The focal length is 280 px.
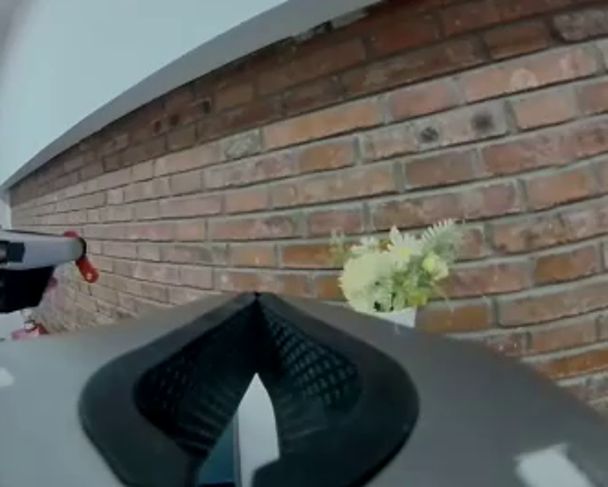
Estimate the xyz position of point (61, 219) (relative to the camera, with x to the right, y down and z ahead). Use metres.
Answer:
(-1.150, -0.039, 1.050)

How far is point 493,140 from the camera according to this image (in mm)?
370

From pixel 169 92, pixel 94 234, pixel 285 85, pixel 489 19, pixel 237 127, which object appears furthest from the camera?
pixel 94 234

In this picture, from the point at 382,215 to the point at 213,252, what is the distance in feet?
1.261

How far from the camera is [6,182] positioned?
127.8 centimetres

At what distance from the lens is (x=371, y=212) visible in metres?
0.470

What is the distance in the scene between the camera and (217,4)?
0.343 m

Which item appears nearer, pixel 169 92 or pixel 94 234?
pixel 169 92

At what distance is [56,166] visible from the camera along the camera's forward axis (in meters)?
1.021

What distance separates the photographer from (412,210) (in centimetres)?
44.3

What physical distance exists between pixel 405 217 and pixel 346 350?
0.404 meters

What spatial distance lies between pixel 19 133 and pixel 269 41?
5.240 feet

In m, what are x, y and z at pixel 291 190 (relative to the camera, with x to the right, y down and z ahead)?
(-0.023, -0.099, 0.520)

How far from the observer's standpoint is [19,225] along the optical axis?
1524mm

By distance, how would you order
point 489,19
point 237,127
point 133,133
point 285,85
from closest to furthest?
point 489,19 < point 285,85 < point 237,127 < point 133,133

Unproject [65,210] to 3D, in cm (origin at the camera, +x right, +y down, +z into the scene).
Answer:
(-109.2, -8.3, 101.1)

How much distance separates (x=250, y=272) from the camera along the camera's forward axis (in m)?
0.597

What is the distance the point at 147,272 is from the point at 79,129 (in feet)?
1.719

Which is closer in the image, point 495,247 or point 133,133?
point 495,247

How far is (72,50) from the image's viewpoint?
1.937 ft

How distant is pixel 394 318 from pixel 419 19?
1.505ft

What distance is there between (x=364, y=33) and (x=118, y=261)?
38.07 inches
